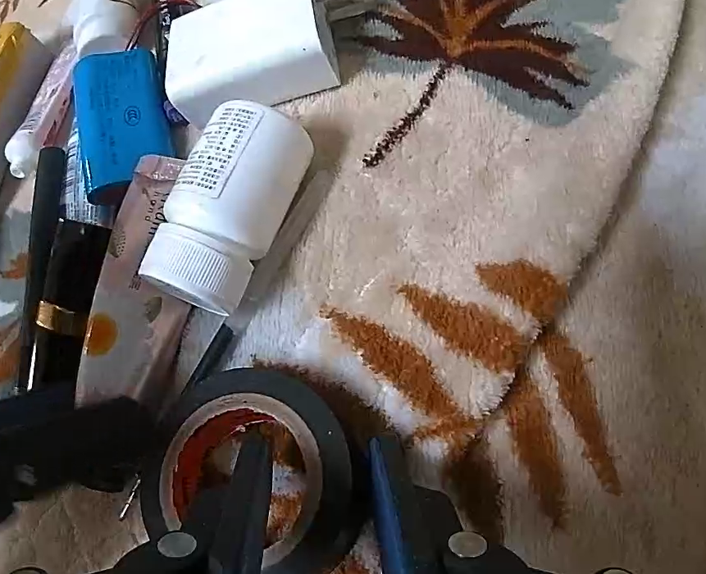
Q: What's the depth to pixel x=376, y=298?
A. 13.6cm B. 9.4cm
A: A
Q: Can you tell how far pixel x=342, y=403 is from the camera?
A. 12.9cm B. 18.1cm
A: A
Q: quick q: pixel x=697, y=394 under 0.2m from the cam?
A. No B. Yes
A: B
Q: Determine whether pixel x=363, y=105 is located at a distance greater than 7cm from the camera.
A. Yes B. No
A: A
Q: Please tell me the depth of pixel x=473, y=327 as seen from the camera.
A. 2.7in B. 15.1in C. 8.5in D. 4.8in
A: D
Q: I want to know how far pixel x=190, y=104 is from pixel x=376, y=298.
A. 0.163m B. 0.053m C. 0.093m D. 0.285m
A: C
